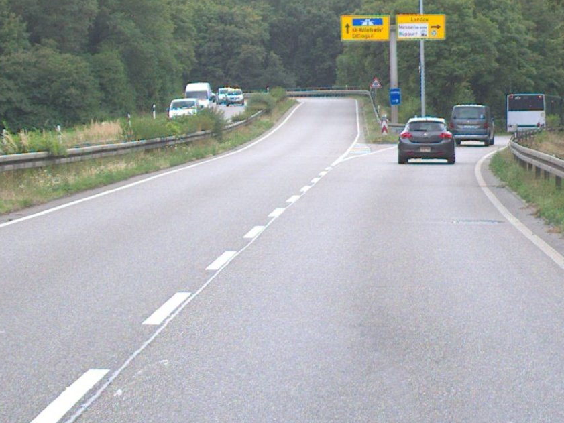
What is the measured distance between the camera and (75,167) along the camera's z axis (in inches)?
1929

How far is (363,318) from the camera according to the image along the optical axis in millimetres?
16821

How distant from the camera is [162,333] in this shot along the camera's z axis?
15782 mm

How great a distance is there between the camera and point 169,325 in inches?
646

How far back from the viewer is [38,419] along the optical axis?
1128 cm

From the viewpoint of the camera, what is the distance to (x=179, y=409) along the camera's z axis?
1175 centimetres

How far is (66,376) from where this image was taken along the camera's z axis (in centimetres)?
1320
